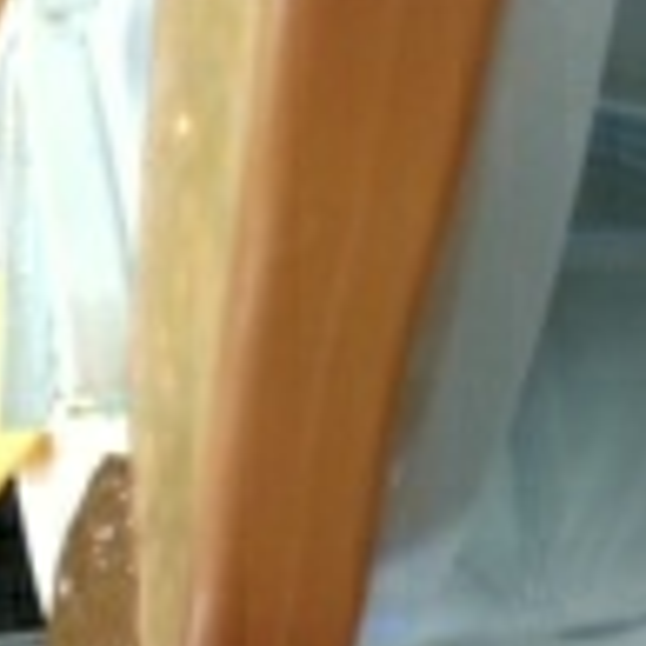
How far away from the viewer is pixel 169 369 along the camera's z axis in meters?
0.087

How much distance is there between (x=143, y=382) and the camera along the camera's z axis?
10.7cm

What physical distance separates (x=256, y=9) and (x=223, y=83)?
1.1 cm

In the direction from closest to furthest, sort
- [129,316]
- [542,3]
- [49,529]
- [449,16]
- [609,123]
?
[449,16]
[542,3]
[609,123]
[129,316]
[49,529]

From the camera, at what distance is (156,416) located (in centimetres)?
9.3

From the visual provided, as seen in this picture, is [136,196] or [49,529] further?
[49,529]

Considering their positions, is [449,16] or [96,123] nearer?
[449,16]

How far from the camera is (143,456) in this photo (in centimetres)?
10.2

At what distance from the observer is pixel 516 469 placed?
0.451 feet

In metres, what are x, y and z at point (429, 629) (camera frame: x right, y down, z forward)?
(0.018, 0.051, 0.166)

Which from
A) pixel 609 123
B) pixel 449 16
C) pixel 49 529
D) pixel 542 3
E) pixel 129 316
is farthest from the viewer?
pixel 49 529

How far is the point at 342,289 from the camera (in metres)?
0.061

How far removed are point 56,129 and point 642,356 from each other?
0.332 ft

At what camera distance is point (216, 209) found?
0.068 metres

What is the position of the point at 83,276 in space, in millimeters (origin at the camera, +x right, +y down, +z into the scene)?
(-36, -7, 155)

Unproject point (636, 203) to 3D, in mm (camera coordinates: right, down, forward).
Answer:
(36, -14, 116)

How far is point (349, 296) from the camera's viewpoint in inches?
2.40

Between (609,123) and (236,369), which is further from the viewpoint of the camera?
(609,123)

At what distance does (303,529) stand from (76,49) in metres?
0.139

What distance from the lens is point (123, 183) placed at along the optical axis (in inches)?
6.62

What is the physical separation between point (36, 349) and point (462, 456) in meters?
0.147

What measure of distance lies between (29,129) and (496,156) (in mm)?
114
